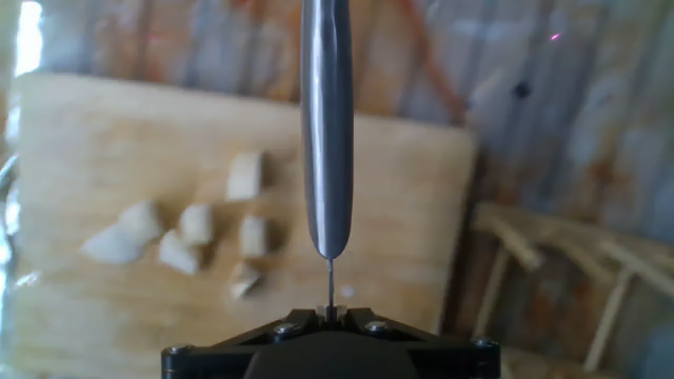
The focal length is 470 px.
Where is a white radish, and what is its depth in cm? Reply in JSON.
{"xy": [108, 246], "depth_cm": 36.0}
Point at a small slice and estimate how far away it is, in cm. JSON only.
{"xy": [179, 257], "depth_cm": 34.9}
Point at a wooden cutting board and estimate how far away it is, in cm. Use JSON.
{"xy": [127, 142], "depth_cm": 34.7}
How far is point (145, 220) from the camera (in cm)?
35.8
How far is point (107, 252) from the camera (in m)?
0.362
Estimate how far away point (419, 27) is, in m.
0.342
